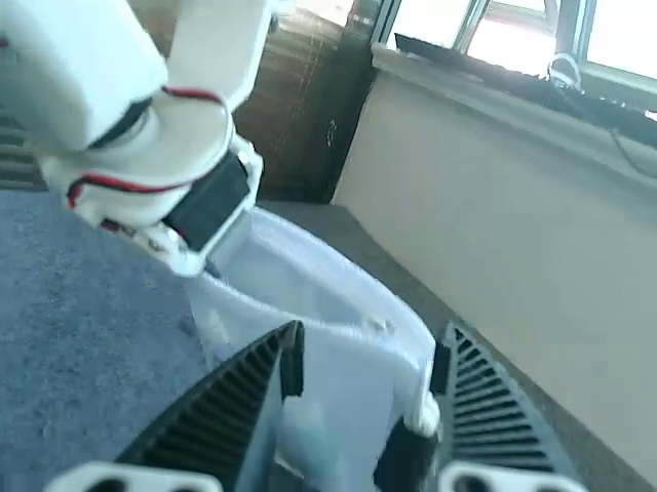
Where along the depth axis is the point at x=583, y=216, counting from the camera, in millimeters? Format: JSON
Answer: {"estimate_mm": 506}
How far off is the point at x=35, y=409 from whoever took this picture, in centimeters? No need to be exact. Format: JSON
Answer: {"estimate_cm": 30}
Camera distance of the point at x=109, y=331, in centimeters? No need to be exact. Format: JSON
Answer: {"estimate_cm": 37}
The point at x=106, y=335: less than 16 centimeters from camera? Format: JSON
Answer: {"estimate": false}
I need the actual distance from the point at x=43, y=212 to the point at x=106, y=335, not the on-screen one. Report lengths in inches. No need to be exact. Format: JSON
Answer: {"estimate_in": 8}
